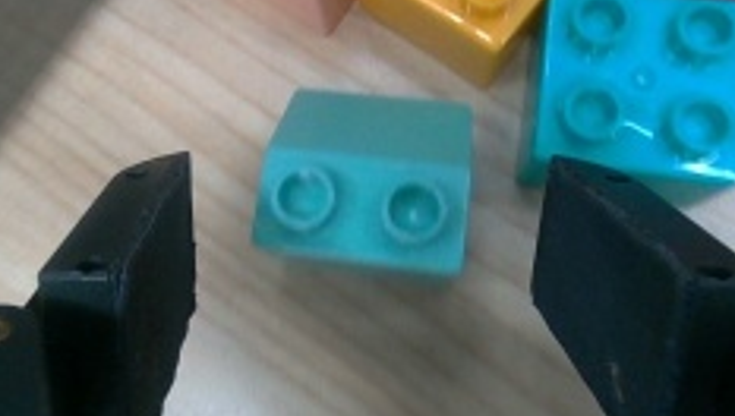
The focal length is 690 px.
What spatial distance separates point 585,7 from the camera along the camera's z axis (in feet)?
0.384

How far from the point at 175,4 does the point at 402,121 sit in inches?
2.42

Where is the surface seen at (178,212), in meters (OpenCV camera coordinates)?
(-0.025, 0.001, 0.090)

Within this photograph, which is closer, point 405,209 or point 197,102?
point 405,209

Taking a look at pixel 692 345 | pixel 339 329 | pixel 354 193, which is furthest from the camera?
pixel 339 329

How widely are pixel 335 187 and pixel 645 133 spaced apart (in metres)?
0.051

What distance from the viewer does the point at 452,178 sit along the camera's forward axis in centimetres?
10.3

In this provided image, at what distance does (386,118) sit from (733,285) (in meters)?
0.061

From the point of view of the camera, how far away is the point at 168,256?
86 mm

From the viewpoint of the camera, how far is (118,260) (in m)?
0.070

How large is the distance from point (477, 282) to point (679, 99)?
1.79 inches

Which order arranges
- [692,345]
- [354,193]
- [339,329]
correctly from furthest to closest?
[339,329], [354,193], [692,345]

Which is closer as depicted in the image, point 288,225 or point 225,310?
point 288,225

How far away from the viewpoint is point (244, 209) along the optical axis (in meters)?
0.134

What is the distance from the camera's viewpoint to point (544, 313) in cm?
11.5

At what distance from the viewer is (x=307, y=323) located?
0.424 ft

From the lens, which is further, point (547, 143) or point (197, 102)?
point (197, 102)

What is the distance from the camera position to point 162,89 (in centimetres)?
13.9

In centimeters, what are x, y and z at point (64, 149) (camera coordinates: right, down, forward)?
(-6.4, -1.2, 13.8)

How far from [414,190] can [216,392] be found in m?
0.057

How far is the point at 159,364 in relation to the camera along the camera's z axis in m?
0.081

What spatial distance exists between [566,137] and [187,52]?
7.8 centimetres

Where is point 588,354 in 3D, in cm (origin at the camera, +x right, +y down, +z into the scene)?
(2.7, 1.8, 8.9)
